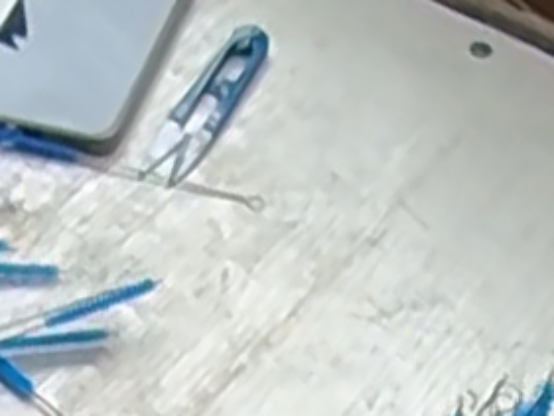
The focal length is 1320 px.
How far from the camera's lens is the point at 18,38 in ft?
3.65

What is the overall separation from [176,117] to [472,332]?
171 mm

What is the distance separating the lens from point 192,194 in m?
0.57

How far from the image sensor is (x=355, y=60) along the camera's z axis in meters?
0.64

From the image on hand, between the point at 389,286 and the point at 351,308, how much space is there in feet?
0.07

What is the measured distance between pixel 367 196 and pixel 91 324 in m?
0.14

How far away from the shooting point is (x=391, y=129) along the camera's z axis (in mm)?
603

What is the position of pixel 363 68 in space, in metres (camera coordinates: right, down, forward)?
(0.041, -0.067, 0.636)

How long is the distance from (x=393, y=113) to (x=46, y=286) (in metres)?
0.18

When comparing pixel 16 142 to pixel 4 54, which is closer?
pixel 16 142

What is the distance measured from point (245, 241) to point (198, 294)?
0.04 m

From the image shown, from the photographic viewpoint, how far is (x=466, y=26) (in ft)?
2.18

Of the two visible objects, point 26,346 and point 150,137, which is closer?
point 26,346

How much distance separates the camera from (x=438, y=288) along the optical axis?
53.8 cm

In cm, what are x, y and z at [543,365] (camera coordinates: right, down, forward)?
(10.3, 6.1, 51.4)

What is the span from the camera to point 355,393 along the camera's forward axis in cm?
50.1

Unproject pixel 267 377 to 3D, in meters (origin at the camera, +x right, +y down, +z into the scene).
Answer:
(-0.004, 0.065, 0.503)

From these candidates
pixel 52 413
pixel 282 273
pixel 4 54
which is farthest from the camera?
pixel 4 54

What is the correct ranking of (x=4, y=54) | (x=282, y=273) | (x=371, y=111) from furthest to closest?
(x=4, y=54) > (x=371, y=111) > (x=282, y=273)

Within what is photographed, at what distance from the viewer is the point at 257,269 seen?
0.54 meters

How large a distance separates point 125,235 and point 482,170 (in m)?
0.16

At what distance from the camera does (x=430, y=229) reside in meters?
0.56
